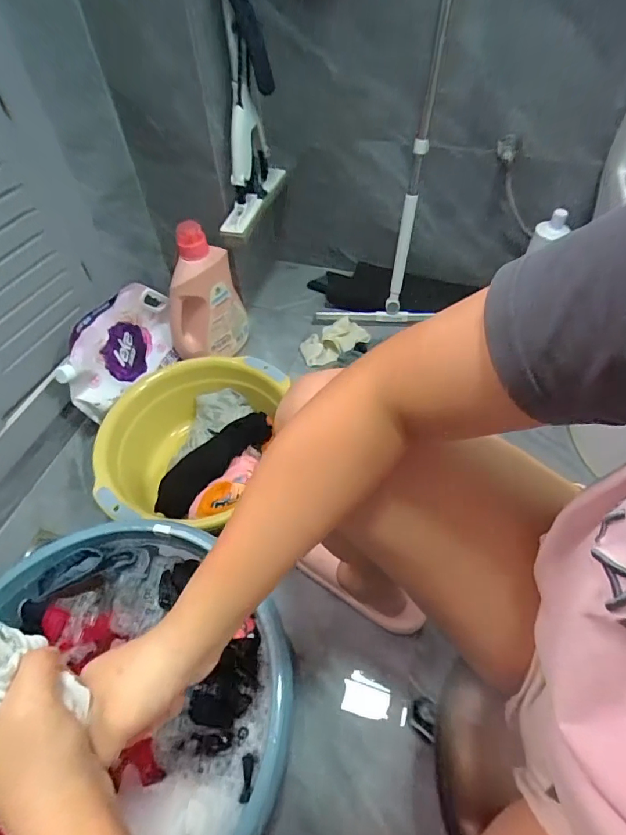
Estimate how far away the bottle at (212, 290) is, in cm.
99.0
